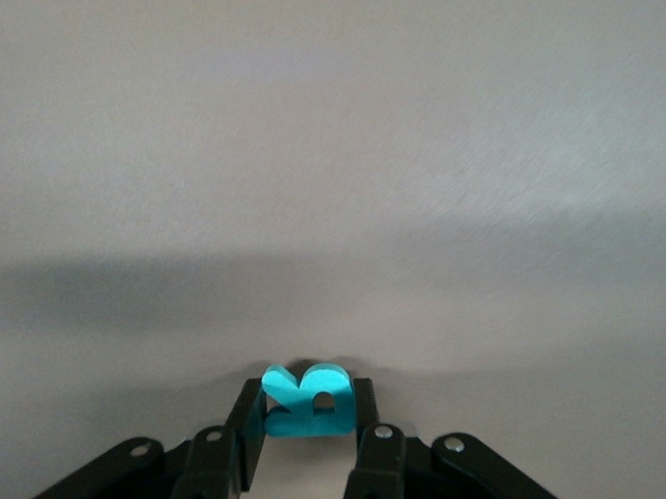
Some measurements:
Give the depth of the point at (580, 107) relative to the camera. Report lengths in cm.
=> 17
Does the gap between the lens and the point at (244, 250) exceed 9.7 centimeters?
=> yes
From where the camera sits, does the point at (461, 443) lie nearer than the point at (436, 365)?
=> yes
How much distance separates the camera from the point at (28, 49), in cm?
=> 17
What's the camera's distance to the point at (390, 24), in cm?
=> 17
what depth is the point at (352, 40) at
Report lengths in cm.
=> 17
